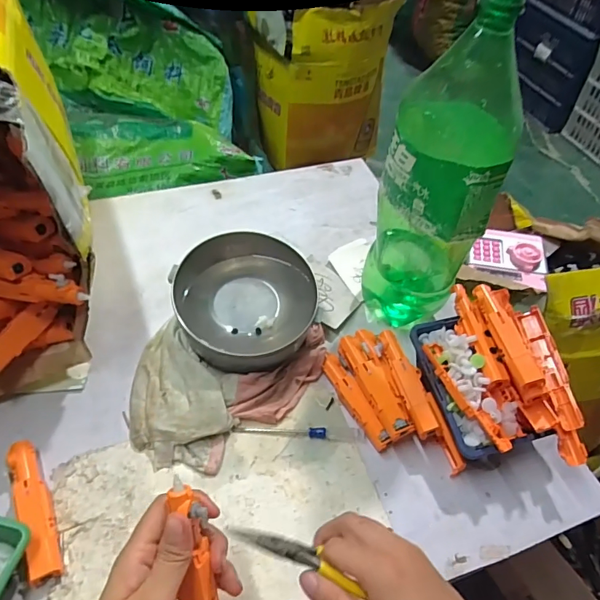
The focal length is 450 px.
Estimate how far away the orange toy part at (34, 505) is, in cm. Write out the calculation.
Edges: (19, 441), (48, 578)
Actual size parallel to the image plane ≈ 11.7 cm
Size in the image = √((48 − 19)² + (578 − 441)²) = 140 px
Distance from the camera = focal length × actual size ÷ size in the image = 450 × 11.7 ÷ 140 = 37.6 cm
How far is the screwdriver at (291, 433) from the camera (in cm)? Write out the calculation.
Edges: (237, 427), (362, 438)
Actual size parallel to the image plane ≈ 12.5 cm
Size in the image = √((362 − 237)² + (438 − 427)²) = 125 px
Distance from the camera = focal length × actual size ÷ size in the image = 450 × 12.5 ÷ 125 = 45.0 cm
